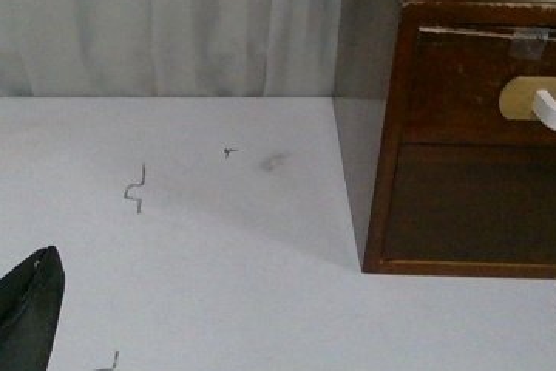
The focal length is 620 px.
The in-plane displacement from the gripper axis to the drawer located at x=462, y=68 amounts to 12.6 cm to the right and 8.9 cm down.
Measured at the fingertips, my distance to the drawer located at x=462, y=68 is 30.7 cm.
